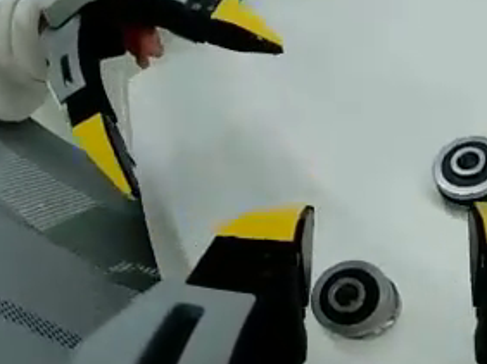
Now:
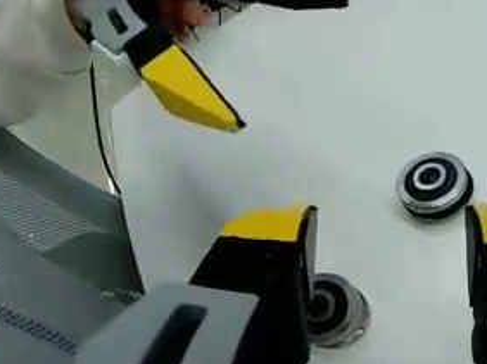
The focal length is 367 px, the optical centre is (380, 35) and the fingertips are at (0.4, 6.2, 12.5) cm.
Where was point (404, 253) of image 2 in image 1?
[439, 240]
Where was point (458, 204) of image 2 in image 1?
out of view
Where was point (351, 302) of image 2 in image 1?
[382, 291]
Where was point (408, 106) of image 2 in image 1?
[441, 87]
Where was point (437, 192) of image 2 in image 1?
[476, 178]
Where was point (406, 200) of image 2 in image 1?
[442, 186]
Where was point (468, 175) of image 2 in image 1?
out of view
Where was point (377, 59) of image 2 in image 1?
[406, 39]
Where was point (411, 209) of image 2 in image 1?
[447, 195]
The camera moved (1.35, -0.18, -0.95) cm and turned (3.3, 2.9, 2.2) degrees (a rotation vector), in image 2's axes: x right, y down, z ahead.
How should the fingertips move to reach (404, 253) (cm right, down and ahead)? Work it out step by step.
Match in image 1: (439, 240)
Lens distortion: too large to triangulate
Estimated depth ~ 17.8 cm
Right of the camera ~ 1.4 cm
Down from the camera ~ 12.1 cm
From the fingertips = (right, down, depth) - fingertips = (1.4, 12.1, 17.8) - (0.4, 6.2, 12.5) = (1.0, 5.9, 5.3) cm
Would closing now pinch that exact spot? no
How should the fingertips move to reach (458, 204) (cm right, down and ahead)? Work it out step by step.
Match in image 1: out of view, so can't triangulate
Estimated depth ~ 18.4 cm
Right of the camera ~ 4.3 cm
Down from the camera ~ 9.3 cm
From the fingertips = (right, down, depth) - fingertips = (4.3, 9.3, 18.4) - (0.4, 6.2, 12.5) = (3.9, 3.1, 5.9) cm
Would closing now pinch that exact spot? no
